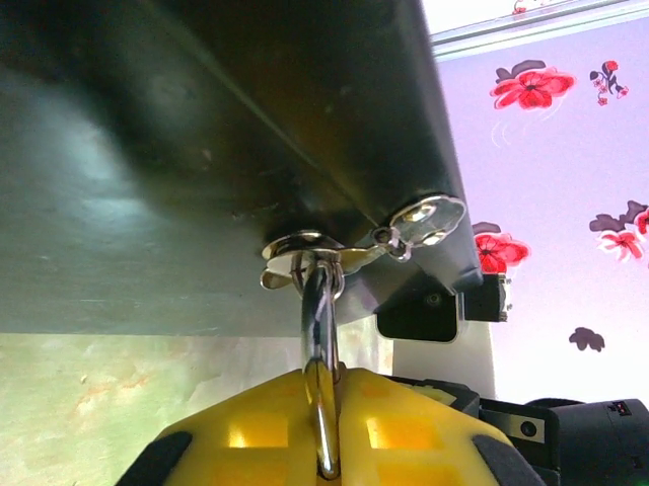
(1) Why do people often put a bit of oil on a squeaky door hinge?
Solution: Oil reduces the friction between the moving parts, which stops the squeak.
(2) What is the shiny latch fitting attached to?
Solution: The dark metal surface
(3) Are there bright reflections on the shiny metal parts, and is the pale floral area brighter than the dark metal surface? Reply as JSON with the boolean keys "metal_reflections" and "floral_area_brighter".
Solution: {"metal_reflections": true, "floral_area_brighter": true}
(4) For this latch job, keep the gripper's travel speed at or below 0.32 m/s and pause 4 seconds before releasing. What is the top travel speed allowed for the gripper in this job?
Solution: The gripper may travel at no more than 0.32 m/s.
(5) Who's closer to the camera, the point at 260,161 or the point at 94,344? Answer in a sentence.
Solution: In the comparison between the point at 260,161 and the point at 94,344, the closer to the camera is the point at 260,161.
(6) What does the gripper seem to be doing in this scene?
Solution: It seems to be handling a curved metal bar at the latch of a dark metal container.
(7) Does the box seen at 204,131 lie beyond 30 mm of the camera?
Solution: yes
